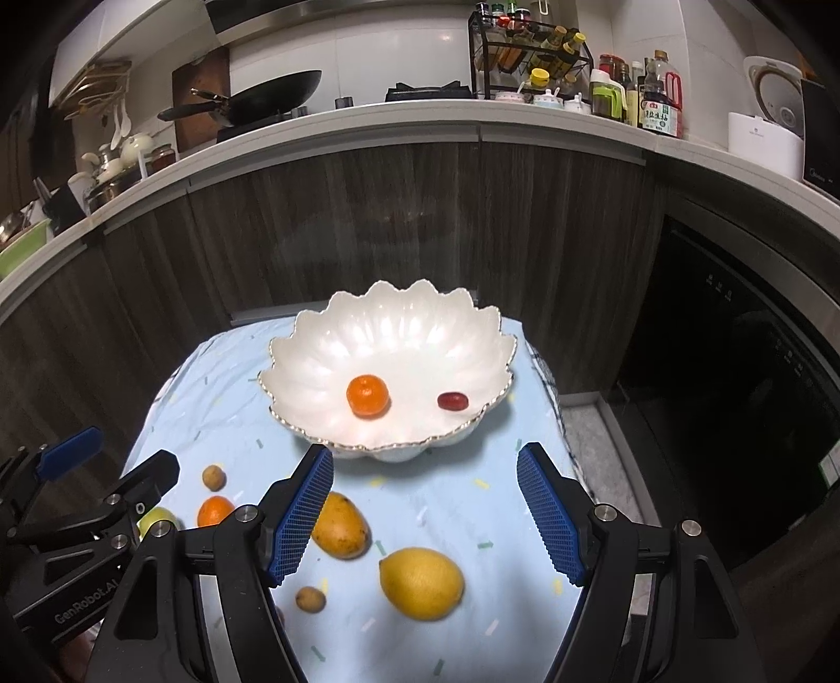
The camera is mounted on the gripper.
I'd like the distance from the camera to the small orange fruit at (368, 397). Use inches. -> Close to 13in.
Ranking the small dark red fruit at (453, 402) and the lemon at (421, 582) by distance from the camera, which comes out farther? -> The small dark red fruit is the more distant one.
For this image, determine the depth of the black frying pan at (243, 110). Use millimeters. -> About 526mm from the camera.
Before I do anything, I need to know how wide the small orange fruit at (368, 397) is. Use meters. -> Probably around 0.04m.
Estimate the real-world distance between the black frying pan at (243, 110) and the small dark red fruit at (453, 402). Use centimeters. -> I get 84cm.
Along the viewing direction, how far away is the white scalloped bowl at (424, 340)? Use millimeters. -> The camera is 442mm from the white scalloped bowl at (424, 340).
